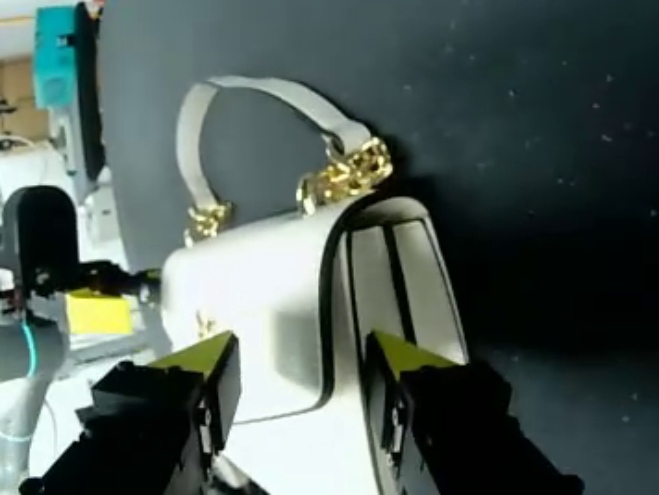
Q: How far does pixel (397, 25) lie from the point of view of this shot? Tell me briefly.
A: Roughly 123 millimeters.
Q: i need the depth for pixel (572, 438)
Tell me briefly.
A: Roughly 107 millimeters from the viewpoint.
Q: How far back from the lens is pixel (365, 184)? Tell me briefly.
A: Depth: 140 millimeters.
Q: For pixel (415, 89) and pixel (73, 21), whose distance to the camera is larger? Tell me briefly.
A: Pixel (73, 21), I'd say.
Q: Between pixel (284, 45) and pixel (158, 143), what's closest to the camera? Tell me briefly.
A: Looks like pixel (284, 45).
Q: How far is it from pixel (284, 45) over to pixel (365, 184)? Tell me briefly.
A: Roughly 91 millimeters in a straight line.
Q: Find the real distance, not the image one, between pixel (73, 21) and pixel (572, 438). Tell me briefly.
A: About 1626 millimeters.
